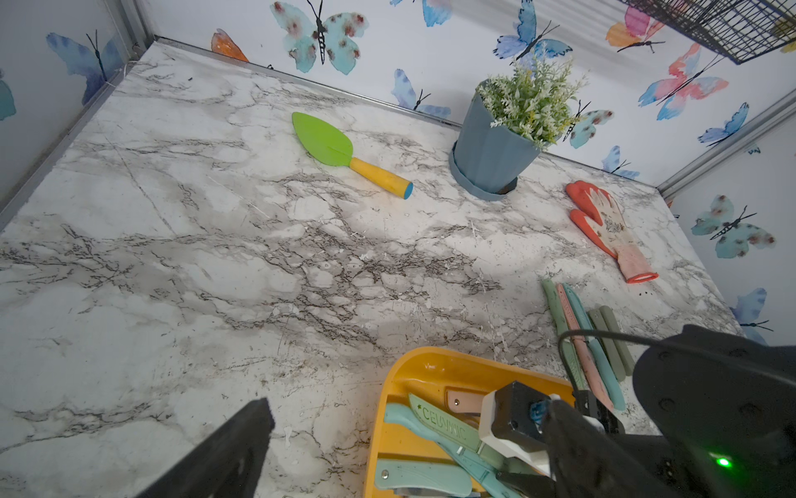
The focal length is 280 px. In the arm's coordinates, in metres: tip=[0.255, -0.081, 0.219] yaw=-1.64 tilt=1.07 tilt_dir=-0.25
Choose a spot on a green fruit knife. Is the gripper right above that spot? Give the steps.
Green fruit knife: at (448, 425)
Going straight down, the gripper lands at: (333, 435)
Offset right in the picture ≈ 0.109 m
Offset up in the picture ≈ 0.008 m
Picture right, in the arm's axes = (cos(yaw), sin(yaw)) = (cos(-1.64), sin(-1.64)) = (-0.069, -0.998)
Picture up, in the arm's axes = (-sin(yaw), cos(yaw)) = (0.998, -0.069)
Move = offset right × picture right + offset up × picture up = 0.109 × (-0.069, -0.998) + 0.008 × (0.998, -0.069) = (0.000, -0.109) m
Target = tip + move = (0.255, -0.081) + (0.000, -0.109) = (0.255, -0.190) m
Distance to move = √(0.000² + (-0.109)²) = 0.109 m
Lined up (within 0.02 m)? 0.109 ≥ 0.02, so no
